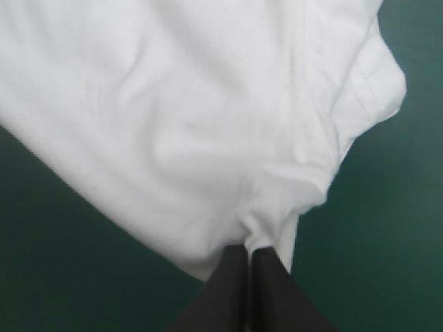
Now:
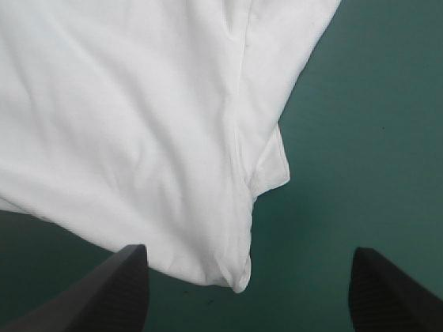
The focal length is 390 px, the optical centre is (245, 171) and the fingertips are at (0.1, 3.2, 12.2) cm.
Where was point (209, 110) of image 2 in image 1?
out of view
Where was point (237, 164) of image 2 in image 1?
[305, 69]
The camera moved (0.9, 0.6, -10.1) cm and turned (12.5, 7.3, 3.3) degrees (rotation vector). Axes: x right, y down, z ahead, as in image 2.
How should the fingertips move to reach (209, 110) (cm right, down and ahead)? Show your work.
In image 1: out of view, so can't triangulate
Depth by eye ≈ 27.5 cm
Right of the camera = (x - centre x) × depth / focal length = (209 - 245) × 27.5 / 390 = -2.5 cm
Down from the camera = (y - centre y) × depth / focal length = (110 - 171) × 27.5 / 390 = -4.3 cm
From the fingertips = (right, down, depth) - fingertips = (-2.5, -4.3, 27.5) - (0.1, 3.2, 12.2) = (-2.6, -7.5, 15.3) cm
Would closing now pinch that exact spot? no
